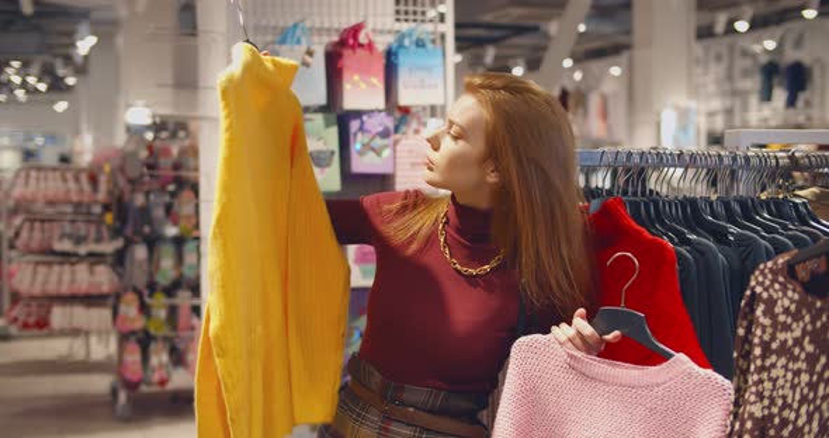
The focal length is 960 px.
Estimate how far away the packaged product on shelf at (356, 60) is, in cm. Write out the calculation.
Endpoints: (357, 22), (359, 110)
Actual size ≈ 36.9 cm
Size in the image = √((359 − 357)² + (110 − 22)²) = 88 px
Distance from the camera = focal length × actual size / size in the image = 960 × 36.9 / 88 = 402.5 cm
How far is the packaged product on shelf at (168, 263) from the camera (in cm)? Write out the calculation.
Endpoints: (167, 240), (166, 286)
Actual size ≈ 23.8 cm
Size in the image = √((167 − 166)² + (286 − 240)²) = 46 px
Distance from the camera = focal length × actual size / size in the image = 960 × 23.8 / 46 = 496.7 cm
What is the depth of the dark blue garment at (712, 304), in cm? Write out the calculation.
Endpoints: (707, 240), (720, 374)
Actual size ≈ 25.4 cm
Size in the image = √((720 − 707)² + (374 − 240)²) = 135 px
Distance from the camera = focal length × actual size / size in the image = 960 × 25.4 / 135 = 180.6 cm
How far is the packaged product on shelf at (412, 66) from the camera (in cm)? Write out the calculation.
Endpoints: (414, 27), (414, 106)
Actual size ≈ 34.0 cm
Size in the image = 106 − 27 = 79 px
Distance from the camera = focal length × actual size / size in the image = 960 × 34.0 / 79 = 413.2 cm
